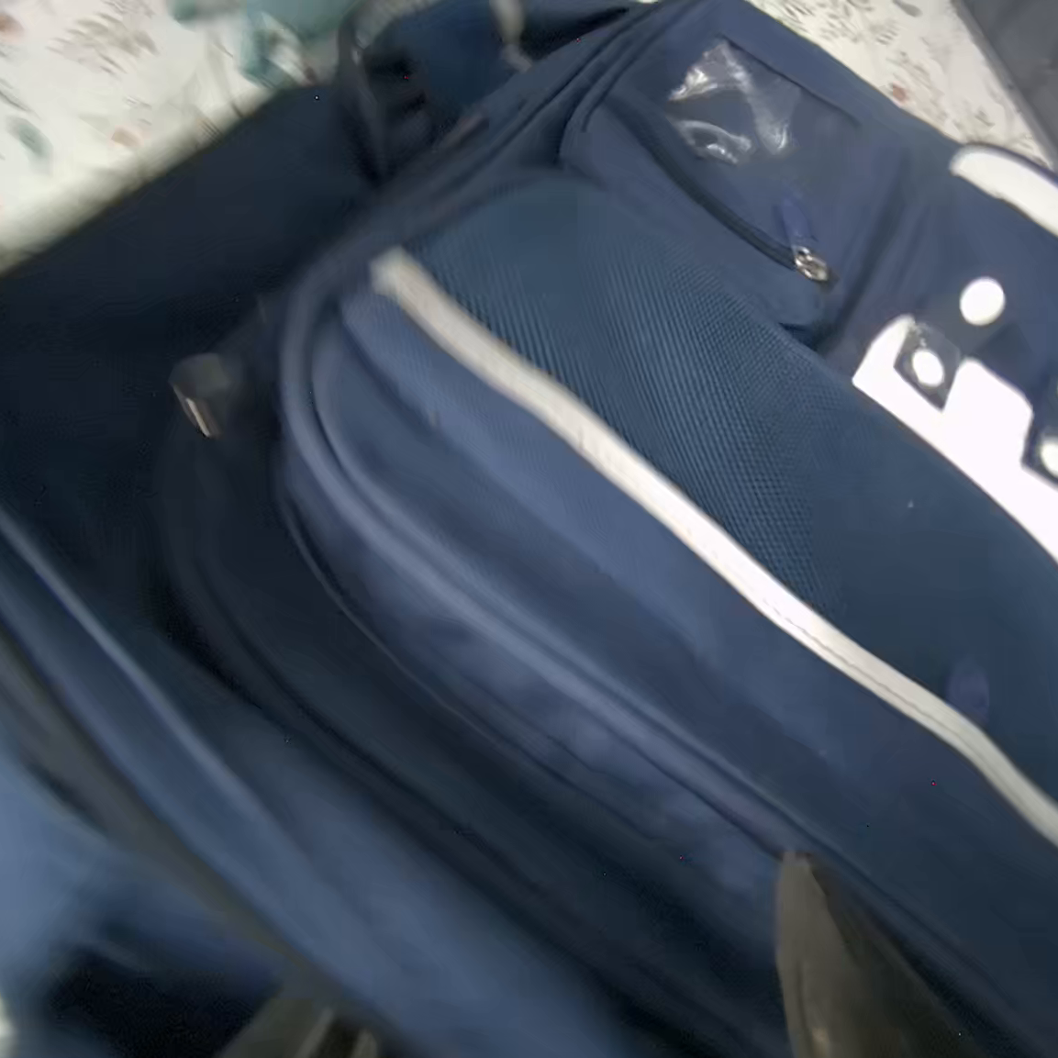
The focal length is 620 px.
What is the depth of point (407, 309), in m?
0.145
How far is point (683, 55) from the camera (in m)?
0.264
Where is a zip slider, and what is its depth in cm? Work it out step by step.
Position in the image: (792, 212)
Opposite edges: (782, 198), (819, 282)
Apparent size = sqrt((819 - 782)**2 + (282 - 198)**2) = 92 px
Physical size ~ 3.8 cm
Depth = focal length * physical size / apparent size = 620 * 3.8 / 92 = 25.6 cm
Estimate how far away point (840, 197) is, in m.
0.264
